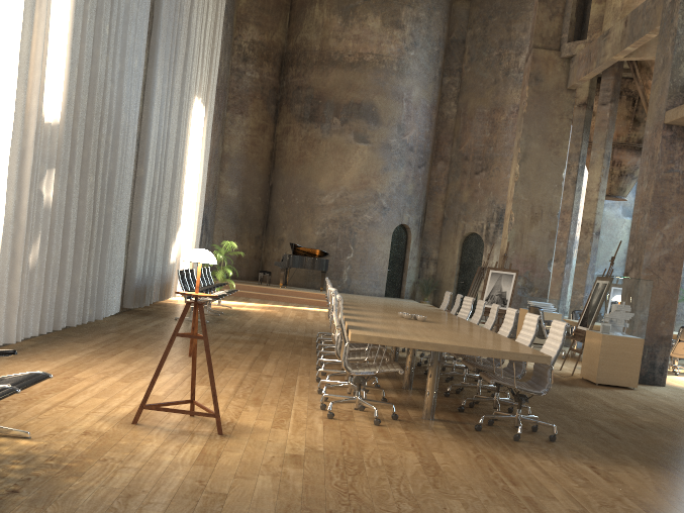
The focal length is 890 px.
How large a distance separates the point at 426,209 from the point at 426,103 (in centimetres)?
332

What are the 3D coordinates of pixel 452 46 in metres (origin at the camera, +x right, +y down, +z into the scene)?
(3.46, -6.56, 28.62)

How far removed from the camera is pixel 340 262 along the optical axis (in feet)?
87.1

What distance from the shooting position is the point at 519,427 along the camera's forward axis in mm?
7291

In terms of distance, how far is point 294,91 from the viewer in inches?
1082

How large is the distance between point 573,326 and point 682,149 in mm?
4914

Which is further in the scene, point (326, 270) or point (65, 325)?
point (326, 270)

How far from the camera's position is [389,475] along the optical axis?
219 inches

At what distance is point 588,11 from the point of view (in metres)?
21.5

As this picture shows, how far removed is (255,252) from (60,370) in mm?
19734

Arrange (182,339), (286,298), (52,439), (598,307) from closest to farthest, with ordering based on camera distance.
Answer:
(52,439) → (182,339) → (286,298) → (598,307)

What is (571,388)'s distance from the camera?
11613 mm

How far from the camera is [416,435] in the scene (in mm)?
7006

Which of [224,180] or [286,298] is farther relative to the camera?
[224,180]

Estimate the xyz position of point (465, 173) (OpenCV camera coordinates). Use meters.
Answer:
(3.81, -2.55, 27.77)

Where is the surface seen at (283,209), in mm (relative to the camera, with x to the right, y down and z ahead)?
(-1796, -1419, 27389)

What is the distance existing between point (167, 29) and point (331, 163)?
1139 centimetres

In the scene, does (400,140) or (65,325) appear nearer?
(65,325)

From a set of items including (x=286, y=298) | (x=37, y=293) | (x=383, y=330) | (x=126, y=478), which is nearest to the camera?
(x=126, y=478)

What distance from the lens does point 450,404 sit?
8.90m

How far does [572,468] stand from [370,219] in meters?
20.4

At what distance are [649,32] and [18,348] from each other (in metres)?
11.5

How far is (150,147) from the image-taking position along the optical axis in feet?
49.3
